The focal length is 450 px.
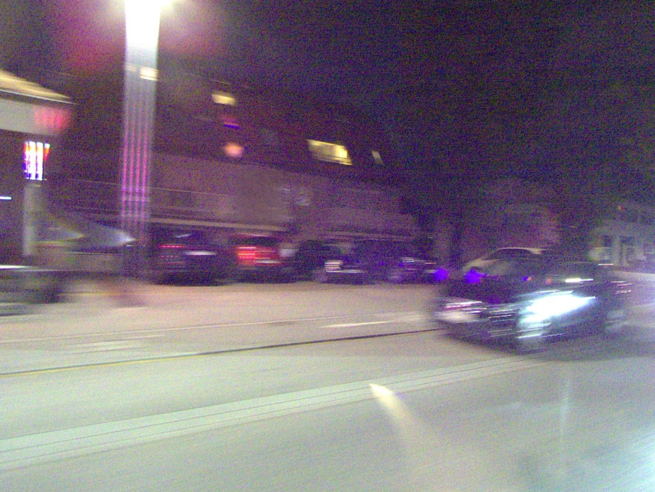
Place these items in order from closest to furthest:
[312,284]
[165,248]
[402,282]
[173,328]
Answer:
[173,328]
[165,248]
[312,284]
[402,282]

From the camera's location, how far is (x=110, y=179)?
19.5m

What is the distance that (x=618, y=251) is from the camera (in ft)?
141

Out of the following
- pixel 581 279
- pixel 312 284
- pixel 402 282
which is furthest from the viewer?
pixel 402 282

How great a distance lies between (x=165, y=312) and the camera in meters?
8.13

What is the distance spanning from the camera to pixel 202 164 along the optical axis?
20797 millimetres

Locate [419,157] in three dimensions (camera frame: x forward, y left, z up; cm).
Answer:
(2181, -441, 409)

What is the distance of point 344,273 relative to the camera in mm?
14766

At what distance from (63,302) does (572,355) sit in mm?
8796

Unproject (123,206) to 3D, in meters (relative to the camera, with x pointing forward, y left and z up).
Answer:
(18.90, 8.85, 1.65)

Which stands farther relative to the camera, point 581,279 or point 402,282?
point 402,282

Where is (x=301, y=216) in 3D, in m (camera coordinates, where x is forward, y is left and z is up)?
(23.91, 1.43, 1.55)

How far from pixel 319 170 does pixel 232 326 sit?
1742cm

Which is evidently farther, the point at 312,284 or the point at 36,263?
the point at 312,284

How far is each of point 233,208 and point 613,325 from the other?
666 inches

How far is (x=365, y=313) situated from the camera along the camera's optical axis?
29.8ft

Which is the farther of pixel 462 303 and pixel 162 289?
pixel 162 289

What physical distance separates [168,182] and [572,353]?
698 inches

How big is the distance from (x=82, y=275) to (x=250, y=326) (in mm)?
8250

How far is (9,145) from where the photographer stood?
398 inches

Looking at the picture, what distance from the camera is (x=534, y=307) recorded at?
7138 millimetres

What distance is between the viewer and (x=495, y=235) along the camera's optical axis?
83.0 ft

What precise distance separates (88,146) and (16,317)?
1476cm
